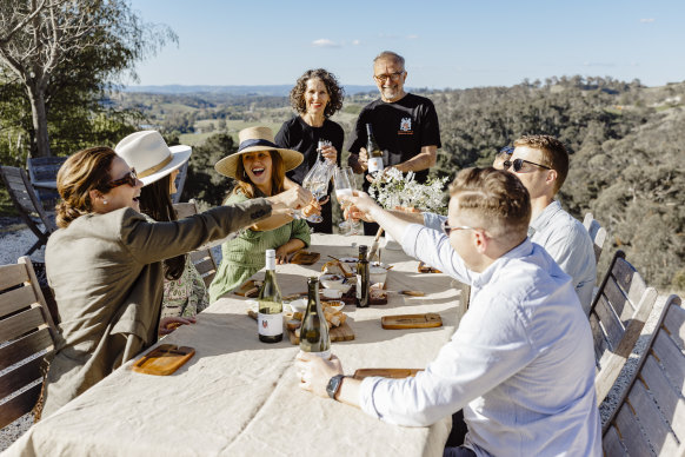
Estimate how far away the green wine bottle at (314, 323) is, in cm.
193.6
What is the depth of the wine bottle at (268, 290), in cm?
203.7
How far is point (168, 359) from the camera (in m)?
1.837
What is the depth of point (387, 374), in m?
1.708
